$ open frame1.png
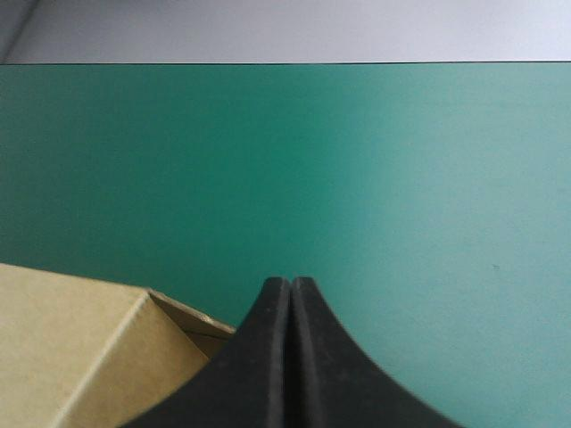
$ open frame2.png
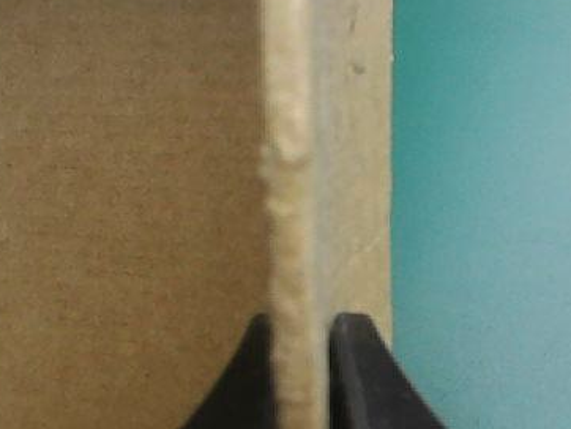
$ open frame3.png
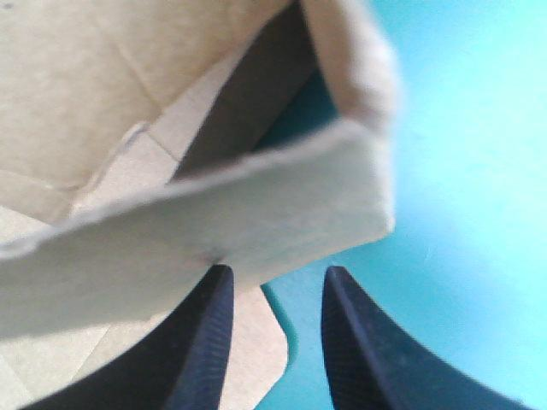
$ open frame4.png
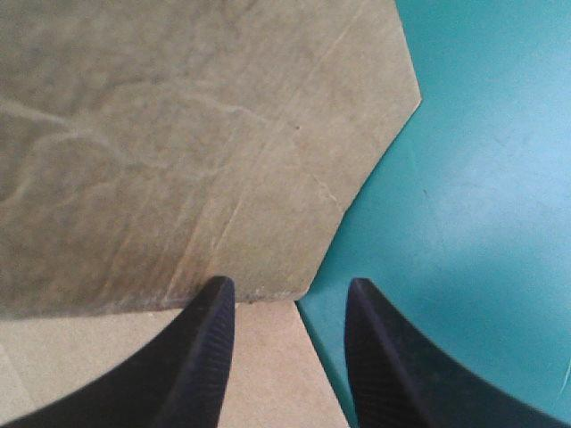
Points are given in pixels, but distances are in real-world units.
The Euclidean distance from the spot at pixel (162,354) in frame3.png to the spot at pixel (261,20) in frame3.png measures 20.9 centimetres.
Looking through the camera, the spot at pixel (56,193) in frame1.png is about 57.1 centimetres away.
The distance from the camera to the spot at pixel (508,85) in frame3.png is 19.9 centimetres.
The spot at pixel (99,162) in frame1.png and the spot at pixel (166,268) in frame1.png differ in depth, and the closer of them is the spot at pixel (166,268) in frame1.png.
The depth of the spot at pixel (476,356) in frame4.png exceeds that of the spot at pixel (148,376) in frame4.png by 9.8 centimetres.
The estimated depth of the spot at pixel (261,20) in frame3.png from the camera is 24.2 centimetres.
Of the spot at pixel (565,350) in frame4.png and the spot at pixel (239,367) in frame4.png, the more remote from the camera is the spot at pixel (239,367) in frame4.png.
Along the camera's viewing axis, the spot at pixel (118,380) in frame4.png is 7.1 centimetres out.
